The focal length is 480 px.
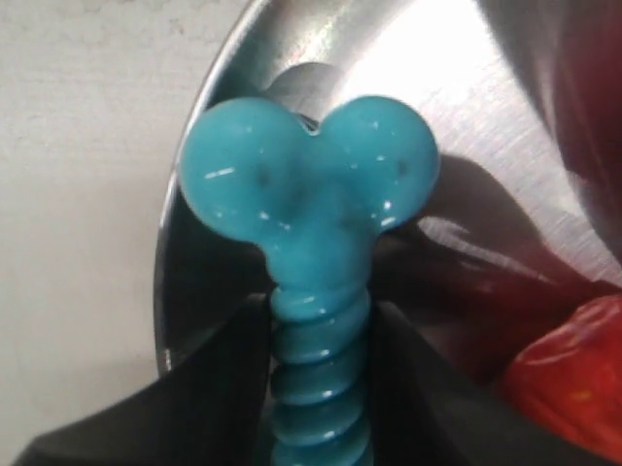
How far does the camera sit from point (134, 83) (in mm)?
125

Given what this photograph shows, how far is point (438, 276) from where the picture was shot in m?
0.12

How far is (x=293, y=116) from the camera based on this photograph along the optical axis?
10.2 cm

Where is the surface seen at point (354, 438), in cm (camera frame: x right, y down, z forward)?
(1.0, 5.0, 10.8)

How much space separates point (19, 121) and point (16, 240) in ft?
0.11

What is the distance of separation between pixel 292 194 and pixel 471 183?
0.157ft

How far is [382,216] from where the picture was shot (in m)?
0.10

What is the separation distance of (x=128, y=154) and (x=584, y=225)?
0.384ft

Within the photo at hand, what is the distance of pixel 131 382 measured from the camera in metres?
0.14

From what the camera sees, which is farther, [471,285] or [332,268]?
[471,285]

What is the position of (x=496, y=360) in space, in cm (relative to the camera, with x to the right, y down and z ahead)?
(4.8, 3.8, 12.5)

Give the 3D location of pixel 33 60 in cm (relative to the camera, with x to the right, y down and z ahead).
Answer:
(-7.2, -4.0, 12.6)

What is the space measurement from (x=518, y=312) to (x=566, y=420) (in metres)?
0.03

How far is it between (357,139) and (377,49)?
2.6 centimetres

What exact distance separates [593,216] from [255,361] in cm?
8.7

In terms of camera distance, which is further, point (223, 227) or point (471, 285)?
point (471, 285)

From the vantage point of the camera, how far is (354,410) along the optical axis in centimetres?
10.8

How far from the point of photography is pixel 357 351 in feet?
0.36

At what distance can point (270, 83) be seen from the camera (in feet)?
0.37

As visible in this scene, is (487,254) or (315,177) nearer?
(315,177)

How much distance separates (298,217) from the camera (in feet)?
0.33
